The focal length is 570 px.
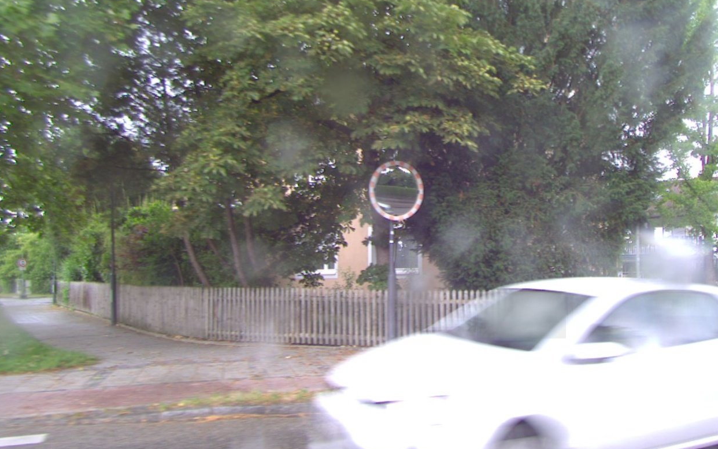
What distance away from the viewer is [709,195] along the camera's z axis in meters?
13.2

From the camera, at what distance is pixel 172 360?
8.58 m

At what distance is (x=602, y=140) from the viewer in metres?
9.15

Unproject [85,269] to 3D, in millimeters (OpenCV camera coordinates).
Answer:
(-9031, 1495, 19962)

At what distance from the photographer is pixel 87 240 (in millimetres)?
19823

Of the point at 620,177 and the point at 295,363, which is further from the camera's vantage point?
the point at 620,177

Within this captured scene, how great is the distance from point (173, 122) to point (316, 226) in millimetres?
3276

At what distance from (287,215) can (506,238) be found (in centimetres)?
437

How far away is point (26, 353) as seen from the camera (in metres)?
9.32

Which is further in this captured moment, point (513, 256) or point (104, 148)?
point (104, 148)

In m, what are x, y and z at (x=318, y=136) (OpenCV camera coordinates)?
(-0.62, -1.36, 9.45)

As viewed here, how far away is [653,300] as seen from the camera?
4.04m

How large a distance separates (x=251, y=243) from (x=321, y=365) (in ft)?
18.6

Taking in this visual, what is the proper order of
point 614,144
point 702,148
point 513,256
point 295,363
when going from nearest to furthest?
1. point 295,363
2. point 614,144
3. point 513,256
4. point 702,148

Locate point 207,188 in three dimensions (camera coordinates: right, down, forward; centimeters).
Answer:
(-216, -48, 855)

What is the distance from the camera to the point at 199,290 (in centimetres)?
1132

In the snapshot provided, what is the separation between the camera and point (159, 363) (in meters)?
8.23

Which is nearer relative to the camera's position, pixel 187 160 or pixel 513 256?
pixel 187 160

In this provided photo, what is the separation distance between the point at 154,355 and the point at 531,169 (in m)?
6.77

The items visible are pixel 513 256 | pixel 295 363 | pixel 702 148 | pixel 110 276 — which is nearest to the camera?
pixel 295 363

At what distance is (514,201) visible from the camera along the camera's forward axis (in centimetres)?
1000

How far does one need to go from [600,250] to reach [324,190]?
561cm

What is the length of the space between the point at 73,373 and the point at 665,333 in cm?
706
